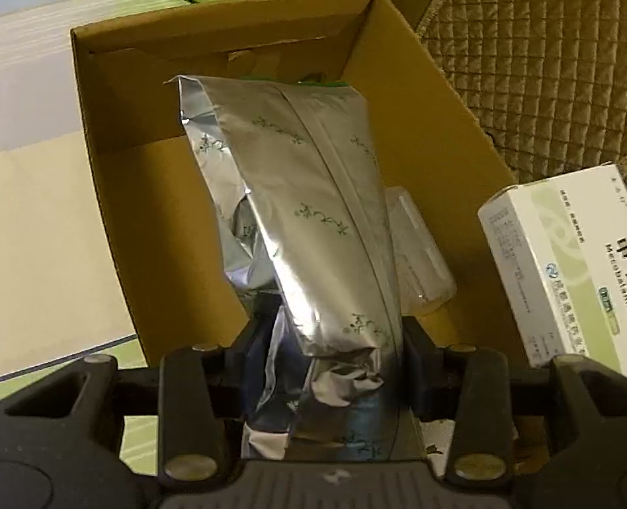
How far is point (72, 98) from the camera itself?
14.08 inches

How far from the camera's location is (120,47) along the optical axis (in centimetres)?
25.7

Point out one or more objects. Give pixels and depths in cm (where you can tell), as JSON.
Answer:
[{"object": "silver foil bag", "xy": [307, 221]}, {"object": "open cardboard box", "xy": [439, 102], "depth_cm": 29.0}]

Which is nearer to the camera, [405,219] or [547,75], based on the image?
[405,219]

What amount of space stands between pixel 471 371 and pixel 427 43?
2.613 feet

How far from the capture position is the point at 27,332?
0.285 metres

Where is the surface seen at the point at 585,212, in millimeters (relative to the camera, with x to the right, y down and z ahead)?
(111, -15, 180)

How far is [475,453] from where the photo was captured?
0.065 metres

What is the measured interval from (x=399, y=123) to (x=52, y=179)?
10.18 inches

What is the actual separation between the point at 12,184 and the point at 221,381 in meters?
0.309

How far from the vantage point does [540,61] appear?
60.4 centimetres

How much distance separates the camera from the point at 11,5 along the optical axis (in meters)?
0.378

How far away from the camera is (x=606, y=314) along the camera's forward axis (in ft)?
0.553

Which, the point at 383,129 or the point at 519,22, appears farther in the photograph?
the point at 519,22

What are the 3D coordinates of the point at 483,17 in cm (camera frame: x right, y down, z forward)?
(25.7, -35.7, 65.8)

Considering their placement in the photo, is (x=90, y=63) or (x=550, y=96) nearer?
(x=90, y=63)

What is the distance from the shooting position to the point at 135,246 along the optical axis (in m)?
0.323
